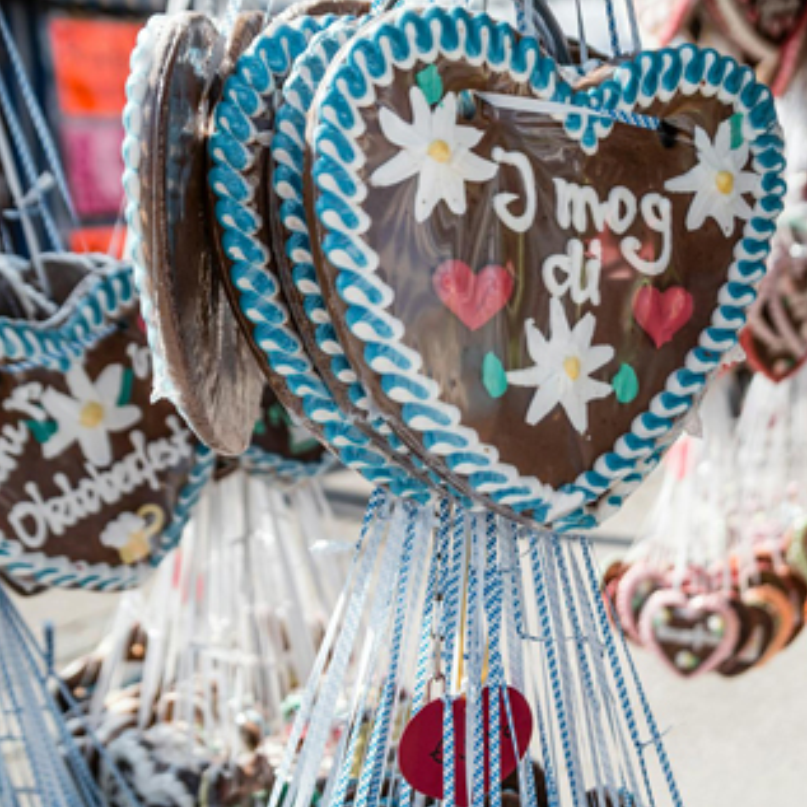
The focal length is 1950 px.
The range from the camera to the heart-shaped cookie at 561,238 is 65.4 cm.
The distance from the camera to pixel 604,230 comes out to 66.4 cm.
The camera depth at pixel 556,497 is 67.0 cm.
The camera is separated from the white daisy decoration at 434,154 by 62.4 cm.
Pixel 492,199 has a depth from the camera of 63.8 cm.
The straight-line distance between the white daisy decoration at 434,154 and the heart-shaped cookie at 561,238 is 5.7 cm.
The estimated depth of pixel 248,194 from the camera is 64.0 cm.
In the real scene, pixel 604,230 and pixel 556,497 are separated by 9.3 cm, point to point.
